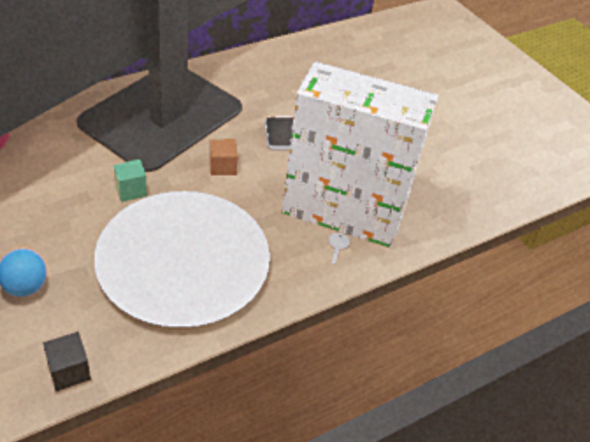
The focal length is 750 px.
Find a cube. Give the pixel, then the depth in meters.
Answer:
[67, 360], 0.804 meters

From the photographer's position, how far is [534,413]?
670mm

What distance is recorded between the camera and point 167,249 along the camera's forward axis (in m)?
0.967

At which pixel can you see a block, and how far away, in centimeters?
[130, 181], 99.7 centimeters

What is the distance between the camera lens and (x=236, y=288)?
928 millimetres

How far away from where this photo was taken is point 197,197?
3.337 feet

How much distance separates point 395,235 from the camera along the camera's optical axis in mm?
1013

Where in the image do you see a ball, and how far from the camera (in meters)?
[21,272], 0.862 meters

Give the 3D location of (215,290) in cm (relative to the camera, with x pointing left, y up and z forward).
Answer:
(9.9, -8.5, 93.2)

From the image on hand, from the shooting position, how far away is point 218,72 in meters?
1.239

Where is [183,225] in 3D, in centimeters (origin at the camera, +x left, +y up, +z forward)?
(14.9, -0.6, 99.8)

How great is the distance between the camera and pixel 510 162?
1156 millimetres

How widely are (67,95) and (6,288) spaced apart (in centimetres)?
25.9

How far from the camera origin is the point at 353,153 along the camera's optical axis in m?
0.918
